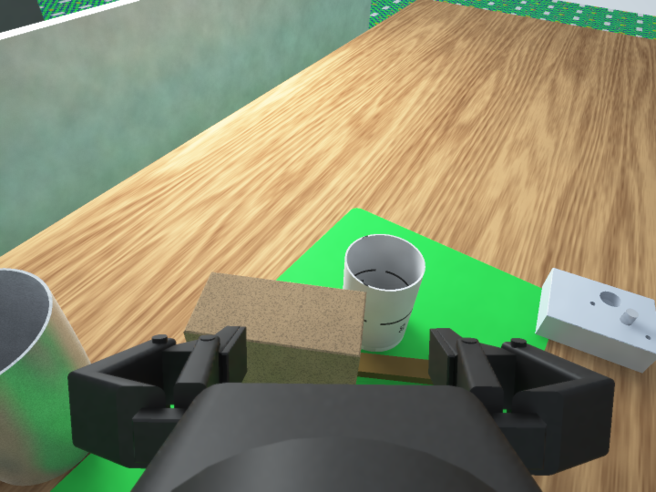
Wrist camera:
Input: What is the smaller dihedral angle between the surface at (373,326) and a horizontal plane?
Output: Approximately 88 deg
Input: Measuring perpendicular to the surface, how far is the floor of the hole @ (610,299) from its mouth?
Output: Approximately 10mm
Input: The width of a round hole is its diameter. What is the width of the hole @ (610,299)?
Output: Approximately 18mm
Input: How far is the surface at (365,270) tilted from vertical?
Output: Approximately 2 deg
